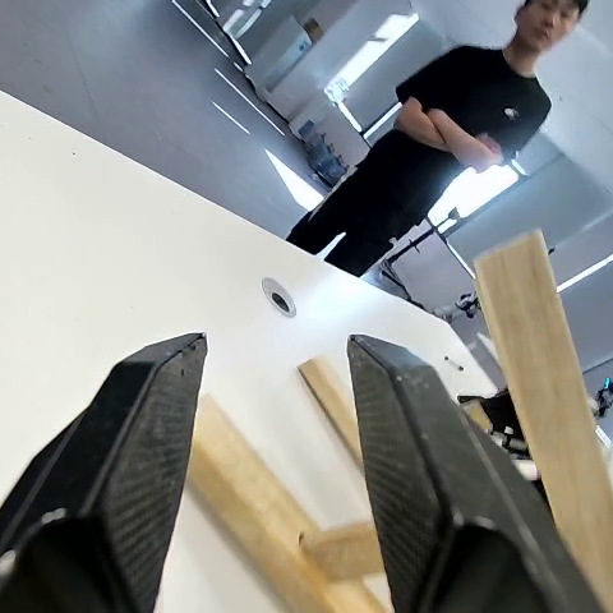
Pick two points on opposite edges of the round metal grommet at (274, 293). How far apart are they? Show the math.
Actual size ≈ 6.1 cm
Edges: (263, 281), (295, 314)
Apparent size = √((295 - 263)² + (314 - 281)²) = 46 px
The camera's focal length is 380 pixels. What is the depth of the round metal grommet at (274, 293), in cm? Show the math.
Distance = focal length · actual size / apparent size = 380 · 6.1 / 46 = 50.4 cm
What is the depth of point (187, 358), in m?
0.085
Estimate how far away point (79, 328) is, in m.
0.252
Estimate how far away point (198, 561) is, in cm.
20.9
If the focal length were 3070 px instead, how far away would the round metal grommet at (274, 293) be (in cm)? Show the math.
Distance = focal length · actual size / apparent size = 3070 · 6.1 / 46 = 407.1 cm
